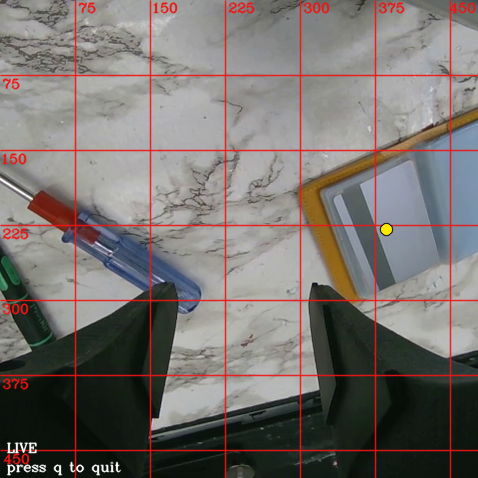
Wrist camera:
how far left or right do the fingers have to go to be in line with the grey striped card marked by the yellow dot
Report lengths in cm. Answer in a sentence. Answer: The side offset from the fingertips to the grey striped card marked by the yellow dot works out to 9.1 centimeters right.
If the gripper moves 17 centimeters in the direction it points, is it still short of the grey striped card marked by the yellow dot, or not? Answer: no
